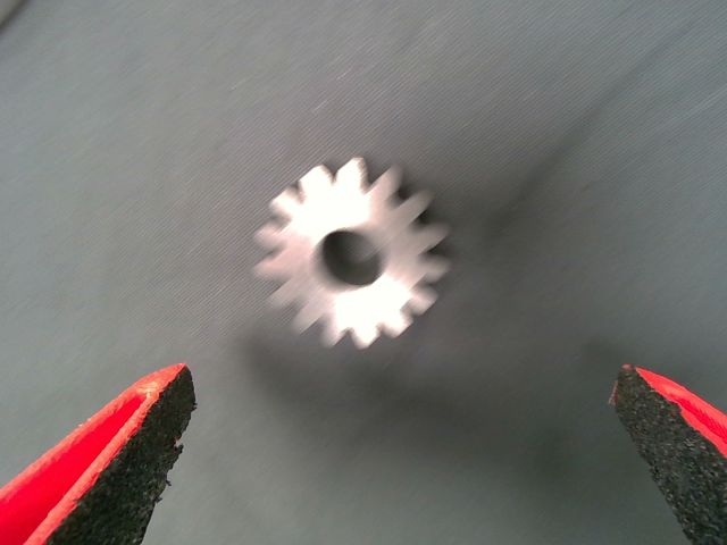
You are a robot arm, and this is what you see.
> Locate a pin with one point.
I don't see the pin anywhere in the frame.
> The point at <47, 369>: less than 7cm from camera?
no
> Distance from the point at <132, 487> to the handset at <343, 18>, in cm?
The camera can't see the handset from here.
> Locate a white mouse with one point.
I can't tell, because I don't see any white mouse.
> Please tell me the depth of the gear at <349, 268> as seen from the camera. (in cm)
That's 12.2cm.
> Depth of the point at <576, 152> from the viewer, in cm?
Around 11.0cm.
